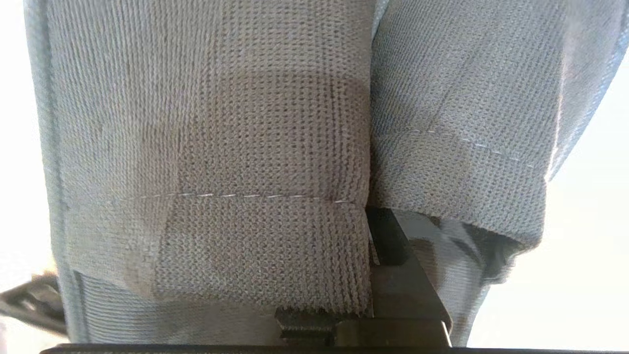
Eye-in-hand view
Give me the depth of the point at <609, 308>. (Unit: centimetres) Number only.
46
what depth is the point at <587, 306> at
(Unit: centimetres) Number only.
46
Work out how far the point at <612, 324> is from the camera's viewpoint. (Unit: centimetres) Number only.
46
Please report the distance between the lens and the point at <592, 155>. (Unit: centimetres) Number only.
42
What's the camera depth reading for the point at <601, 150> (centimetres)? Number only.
42
